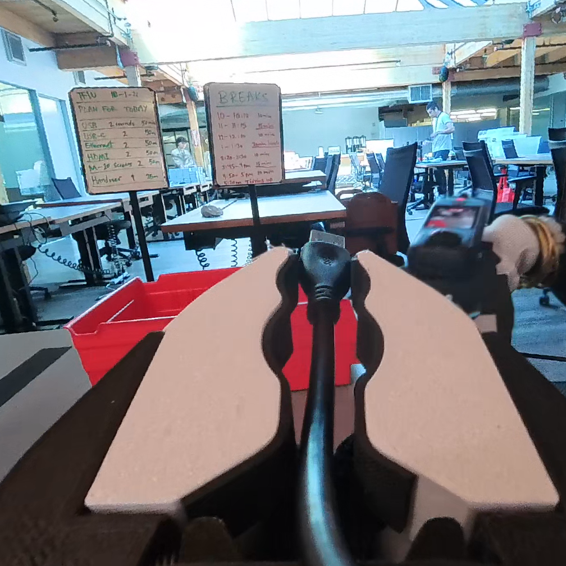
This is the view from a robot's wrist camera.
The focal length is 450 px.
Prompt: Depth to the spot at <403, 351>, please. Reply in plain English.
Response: Somewhere near 8.7 centimeters.

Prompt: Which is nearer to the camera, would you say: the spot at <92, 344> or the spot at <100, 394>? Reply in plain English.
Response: The spot at <100, 394> sits closer.

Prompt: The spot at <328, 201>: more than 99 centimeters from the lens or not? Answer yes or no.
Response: Yes.

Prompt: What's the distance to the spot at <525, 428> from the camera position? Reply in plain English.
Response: About 6.9 centimeters from the camera.

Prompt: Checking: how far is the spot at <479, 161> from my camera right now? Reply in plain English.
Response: It's about 338.6 centimeters away.

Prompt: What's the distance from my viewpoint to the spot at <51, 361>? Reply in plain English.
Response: Close to 66.6 centimeters.

